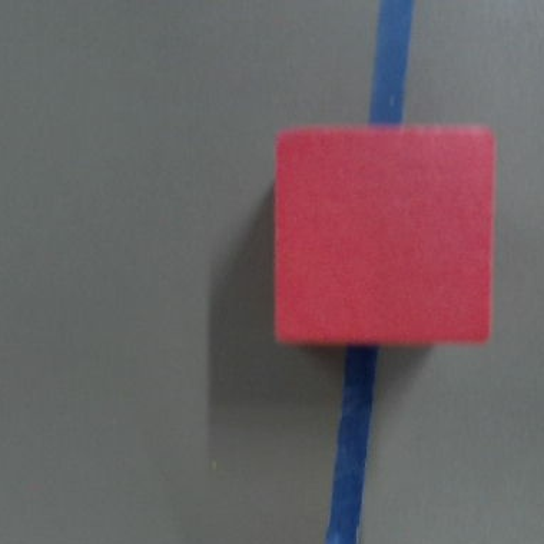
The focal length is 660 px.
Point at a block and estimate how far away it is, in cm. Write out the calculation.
Pixel: (382, 206)
Edges: (385, 128), (385, 344)
Size in the image = 344 - 128 = 216 px
True size ≈ 4.6 cm
Depth = focal length × true size / size in the image = 660 × 4.6 / 216 = 14.1 cm
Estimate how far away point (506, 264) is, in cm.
19.9
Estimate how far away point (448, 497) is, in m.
0.204
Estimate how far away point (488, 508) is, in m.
0.203
